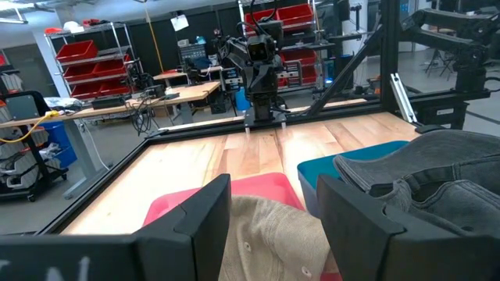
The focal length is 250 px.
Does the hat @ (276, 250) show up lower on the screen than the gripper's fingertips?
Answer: Yes.
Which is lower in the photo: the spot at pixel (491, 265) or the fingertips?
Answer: The spot at pixel (491, 265).
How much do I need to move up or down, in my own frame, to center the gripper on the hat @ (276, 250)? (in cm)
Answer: Down 9.7cm.
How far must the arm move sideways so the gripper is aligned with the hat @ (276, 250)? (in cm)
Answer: Right 1.0cm.
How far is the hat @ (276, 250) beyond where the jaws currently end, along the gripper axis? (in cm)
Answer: 6.7cm.
